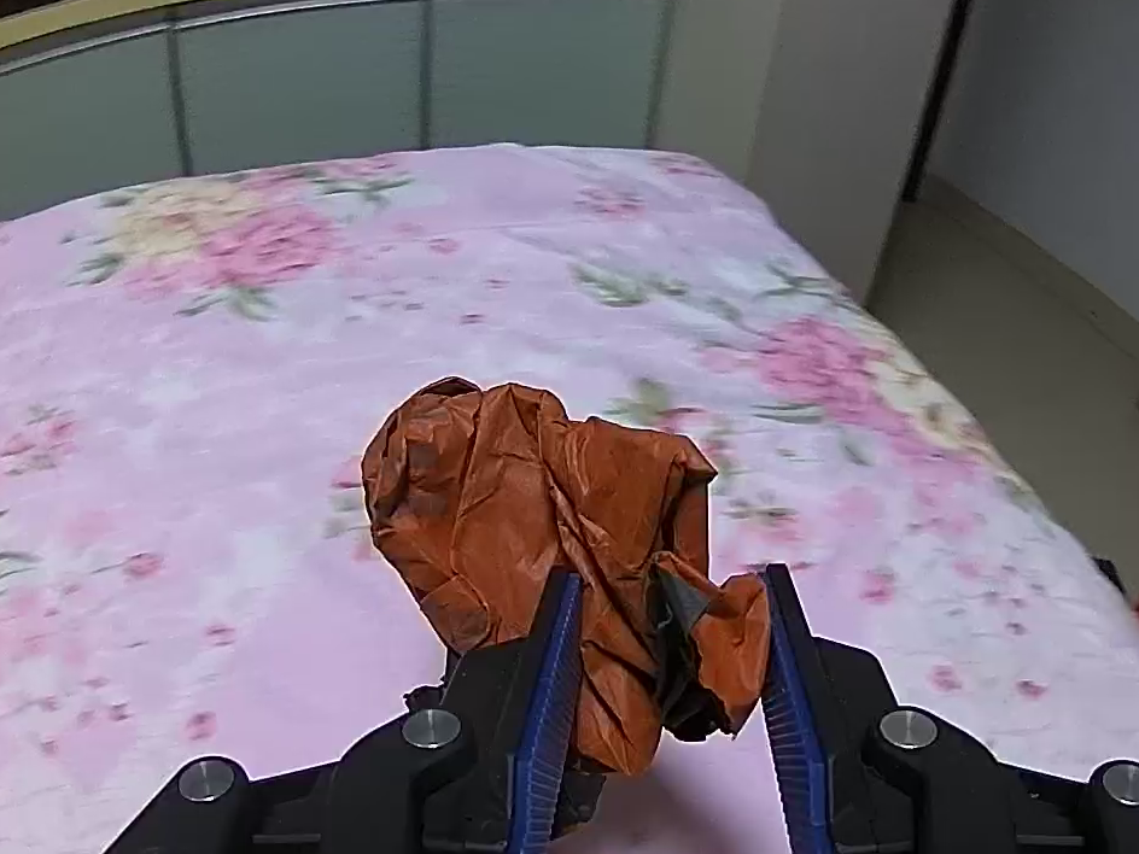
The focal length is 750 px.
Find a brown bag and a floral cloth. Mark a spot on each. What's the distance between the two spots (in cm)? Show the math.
Brown bag: at (489, 492), depth ≈ 11.6 cm
Floral cloth: at (46, 547), depth ≈ 20.0 cm
Offset across the image ≈ 20.0 cm
Depth offset = 20.0 - 11.6 = 8.4 cm
Total distance = √(offset across the image² + depth offset²) = √(20.0² + 8.4²) = 21.7 cm
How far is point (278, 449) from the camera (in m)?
0.259
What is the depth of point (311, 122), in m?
0.917
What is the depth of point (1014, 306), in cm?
190.4
